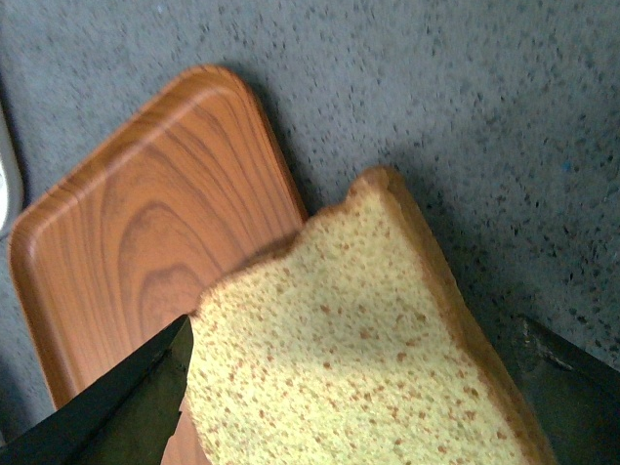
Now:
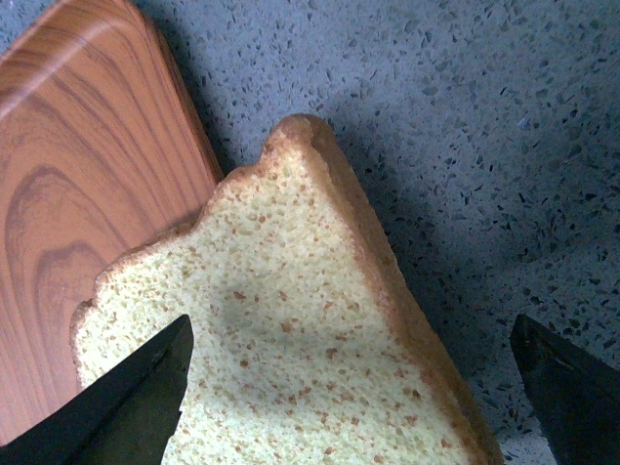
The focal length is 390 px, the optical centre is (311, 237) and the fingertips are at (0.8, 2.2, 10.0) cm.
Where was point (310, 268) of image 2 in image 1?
[386, 286]
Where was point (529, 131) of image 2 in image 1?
[570, 173]
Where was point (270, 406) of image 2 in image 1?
[348, 402]
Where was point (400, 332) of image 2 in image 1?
[461, 340]
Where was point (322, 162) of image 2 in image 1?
[396, 203]
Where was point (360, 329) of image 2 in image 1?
[426, 337]
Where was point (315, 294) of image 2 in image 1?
[389, 307]
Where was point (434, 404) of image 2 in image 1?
[490, 401]
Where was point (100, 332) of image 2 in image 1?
[201, 338]
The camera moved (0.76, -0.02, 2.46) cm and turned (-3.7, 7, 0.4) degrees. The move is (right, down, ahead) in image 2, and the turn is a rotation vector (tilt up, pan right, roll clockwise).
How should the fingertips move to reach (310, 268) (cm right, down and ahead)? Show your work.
Same point in image 1: (386, 286)
Lens distortion: small
With the camera's turn undone = (386, 286) rotated by (3.7, -7, -0.4) degrees = (337, 260)
Parallax in x = 337 − 310 = 27 px
Pixels from centre = 337 − 311 = 26 px
Depth = (focal length × move right − pixels from centre × move ahead) ÷ parallax = (390 × 0.76 − 26 × 2.46) ÷ 27 = (296.4 − 63.96) ÷ 27 = 232.44 ÷ 27 = 8.6 cm
Right of the camera = (x − centre x) × depth ÷ focal length = (310 − 311) × 8.6 ÷ 390 = 0.0 cm
Down from the camera = (y − centre y) × depth ÷ focal length = (268 − 237) × 8.6 ÷ 390 = 0.7 cm
From the fingertips = (right, down, depth) − fingertips = (0.0, 0.7, 8.6) − (0.8, 2.2, 10.0) = (-0.8, -1.5, -1.4) cm
Between the fingers? no
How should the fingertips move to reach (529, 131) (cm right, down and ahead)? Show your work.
Same point in image 1: (570, 173)
Lens distortion: small, but there's too little parallax to triangulate reliably
Depth by eye ≈ 9.8 cm
Right of the camera = (x − centre x) × depth ÷ focal length = (529 − 311) × 9.8 ÷ 390 = 5.5 cm
Down from the camera = (y − centre y) × depth ÷ focal length = (131 − 237) × 9.8 ÷ 390 = -2.7 cm
From the fingertips = (right, down, depth) − fingertips = (5.5, -2.7, 9.8) − (0.8, 2.2, 10.0) = (4.7, -4.9, -0.2) cm
Between the fingers? no
